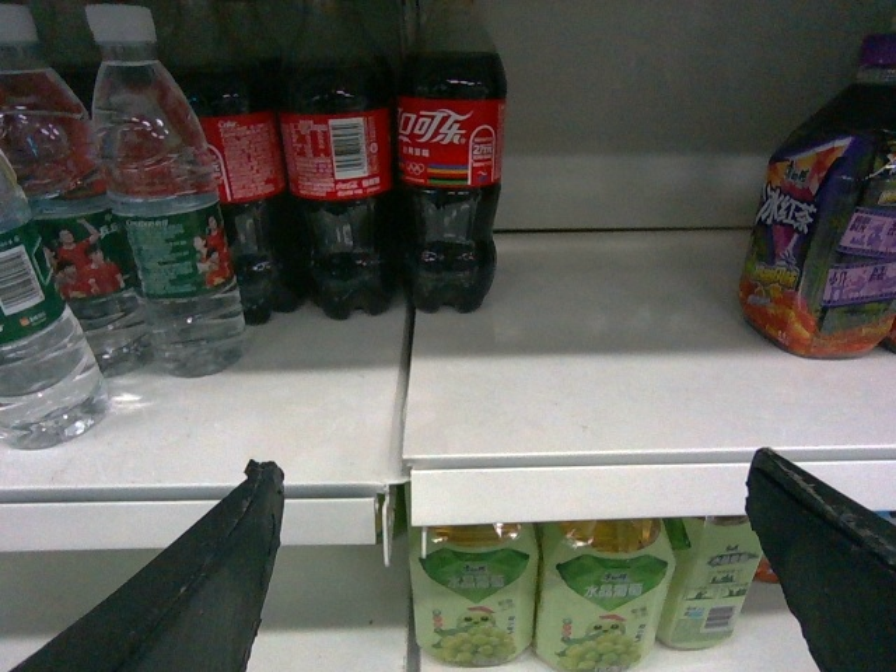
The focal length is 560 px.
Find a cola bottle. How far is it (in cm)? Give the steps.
Position in the image: (452, 84)
Endpoints: (399, 156), (500, 156)
Apparent size = 500 - 399 = 101 px
Actual size ≈ 7.1 cm
Depth = focal length · actual size / apparent size = 560 · 7.1 / 101 = 39.4 cm
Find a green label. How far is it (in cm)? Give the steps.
Position in the image: (32, 304)
Endpoints: (32, 221), (32, 333)
Apparent size = 333 - 221 = 112 px
Actual size ≈ 5.7 cm
Depth = focal length · actual size / apparent size = 560 · 5.7 / 112 = 28.5 cm
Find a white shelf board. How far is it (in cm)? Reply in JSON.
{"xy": [608, 388], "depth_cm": 35.5}
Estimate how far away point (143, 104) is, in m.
0.305
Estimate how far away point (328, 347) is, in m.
0.414
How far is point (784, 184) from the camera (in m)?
0.366
